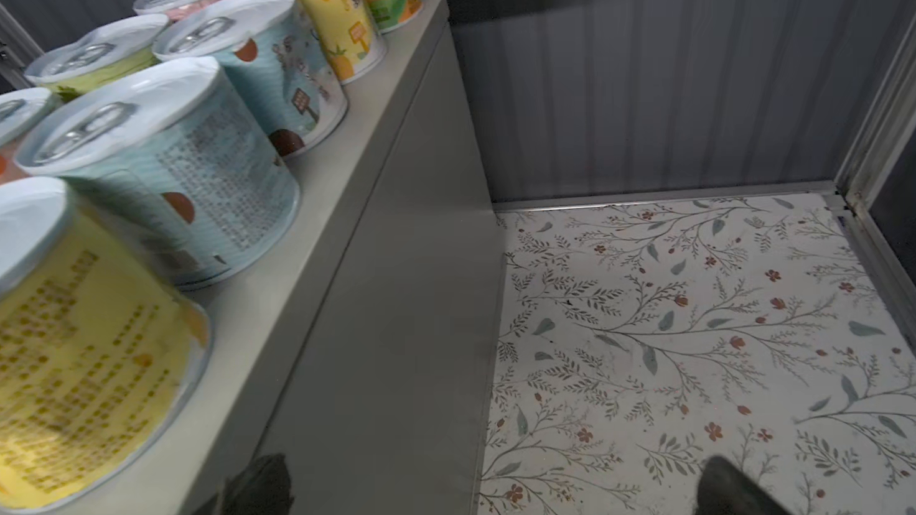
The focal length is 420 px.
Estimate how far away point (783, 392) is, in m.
0.434
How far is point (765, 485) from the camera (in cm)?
38.6
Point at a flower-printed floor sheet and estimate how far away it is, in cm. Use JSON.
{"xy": [698, 329], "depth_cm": 49.7}
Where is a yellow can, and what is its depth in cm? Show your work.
Location: (63, 350)
Endpoints: (63, 182), (63, 502)
Span in pixels = 502 - 182 = 320 px
Actual span ≈ 8.9 cm
Depth = focal length × actual span / span in pixels = 420 × 8.9 / 320 = 11.7 cm
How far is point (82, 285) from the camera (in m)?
0.115
